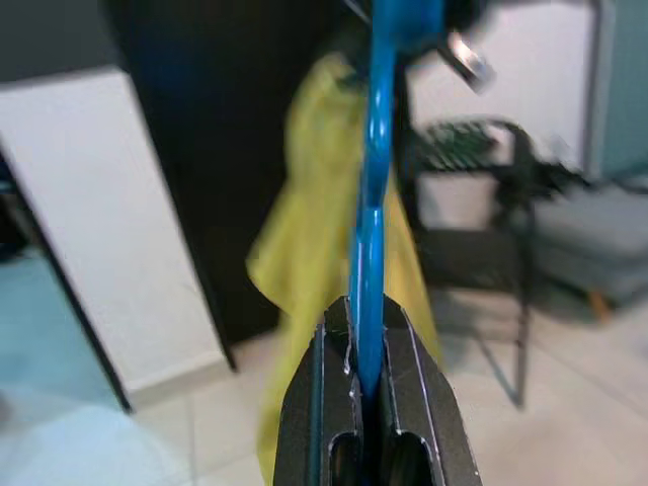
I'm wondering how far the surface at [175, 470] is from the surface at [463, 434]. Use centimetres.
110.0
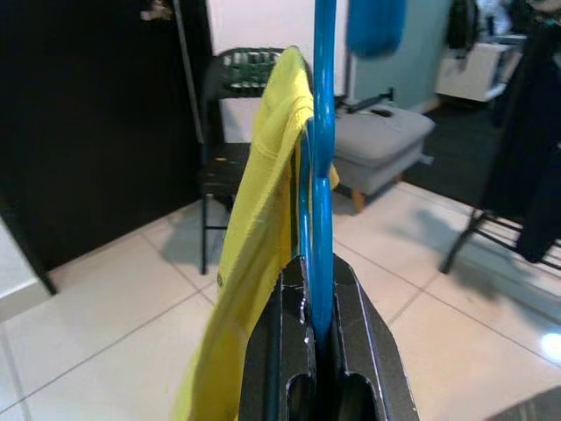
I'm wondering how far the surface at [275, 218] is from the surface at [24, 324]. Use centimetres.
119.4
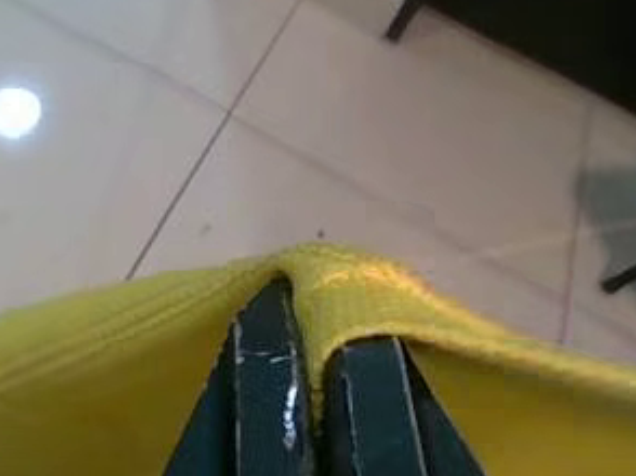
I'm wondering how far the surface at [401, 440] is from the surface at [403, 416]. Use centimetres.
0.3
